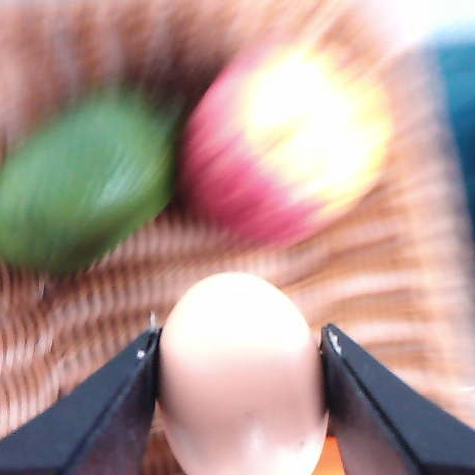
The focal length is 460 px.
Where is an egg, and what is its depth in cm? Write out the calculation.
Pixel: (243, 403)
Edges: (160, 374), (321, 374)
Span in pixels = 321 − 160 = 161 px
True span ≈ 4.0 cm
Distance from the camera = focal length × true span / span in pixels = 460 × 4.0 / 161 = 11.4 cm
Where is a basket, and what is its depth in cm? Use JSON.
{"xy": [3, 339], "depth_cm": 18.6}
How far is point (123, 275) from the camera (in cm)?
21.8
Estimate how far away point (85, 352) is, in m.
0.21
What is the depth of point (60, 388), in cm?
20.5
